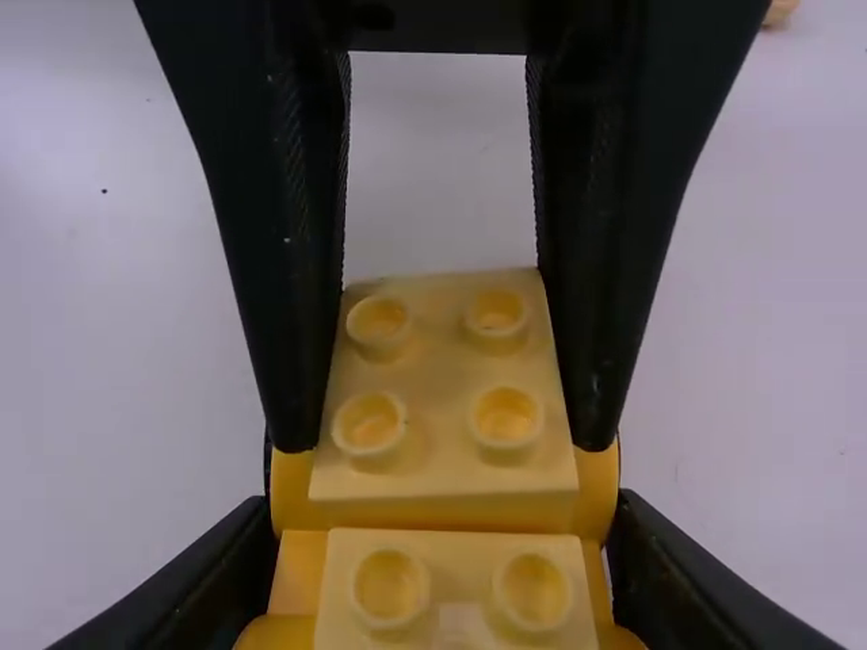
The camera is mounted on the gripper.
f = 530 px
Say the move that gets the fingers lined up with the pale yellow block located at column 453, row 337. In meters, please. right: 0.002, up: 0.039
